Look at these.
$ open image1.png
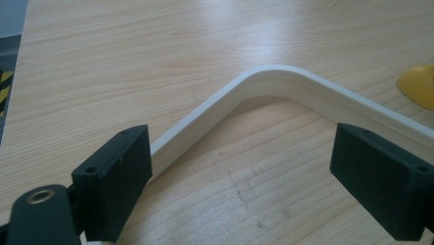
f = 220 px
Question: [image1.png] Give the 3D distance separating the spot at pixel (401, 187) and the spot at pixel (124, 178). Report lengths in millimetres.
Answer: 86

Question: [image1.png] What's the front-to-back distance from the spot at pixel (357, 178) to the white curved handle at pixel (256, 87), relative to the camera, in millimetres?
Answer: 98

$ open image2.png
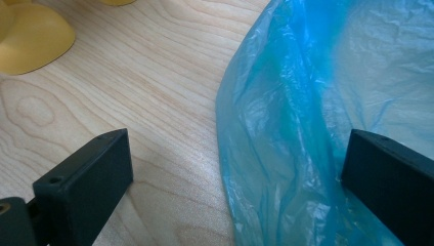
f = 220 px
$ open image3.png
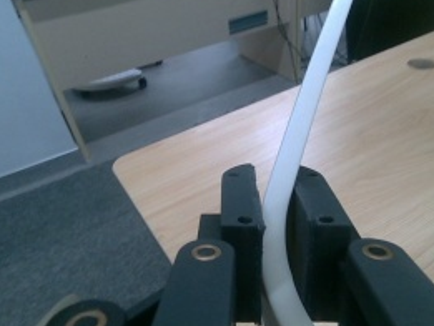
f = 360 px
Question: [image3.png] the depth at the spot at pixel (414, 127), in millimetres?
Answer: 473

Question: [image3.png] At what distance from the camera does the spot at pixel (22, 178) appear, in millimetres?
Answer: 1468

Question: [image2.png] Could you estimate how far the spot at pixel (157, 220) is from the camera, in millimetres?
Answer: 92

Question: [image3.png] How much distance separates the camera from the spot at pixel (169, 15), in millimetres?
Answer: 1477

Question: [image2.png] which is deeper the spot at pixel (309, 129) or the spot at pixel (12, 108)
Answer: spot at pixel (12, 108)

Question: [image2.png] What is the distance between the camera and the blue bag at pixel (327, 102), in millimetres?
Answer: 97

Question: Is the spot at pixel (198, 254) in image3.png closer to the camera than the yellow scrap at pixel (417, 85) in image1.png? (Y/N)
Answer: Y

